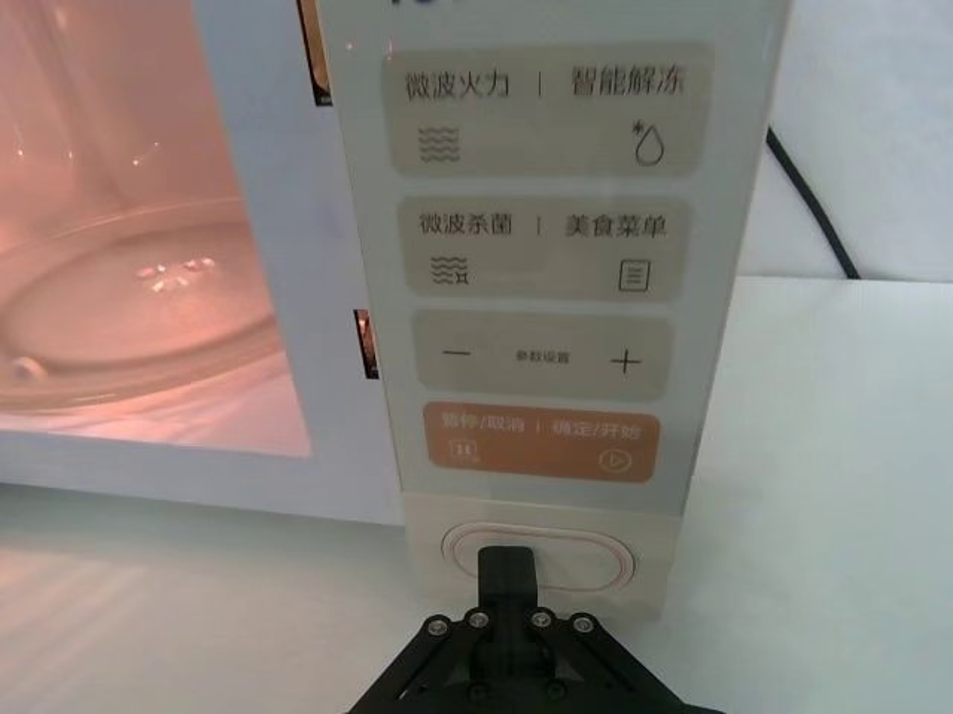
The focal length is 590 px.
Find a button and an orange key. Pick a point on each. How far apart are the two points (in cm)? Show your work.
Button: at (566, 558), depth: about 17.3 cm
Orange key: at (544, 438), depth: about 14.9 cm
Gap in the image plane: about 4.0 cm
Depth gap = 17.3 - 14.9 = 2.4 cm
Straight-line distance = sqrt(gap in the image plane^2 + depth gap^2) = sqrt(4.0^2 + 2.4^2) = 4.7 cm
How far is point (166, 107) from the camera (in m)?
0.418
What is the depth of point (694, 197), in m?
0.110
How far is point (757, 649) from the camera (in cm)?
19.6
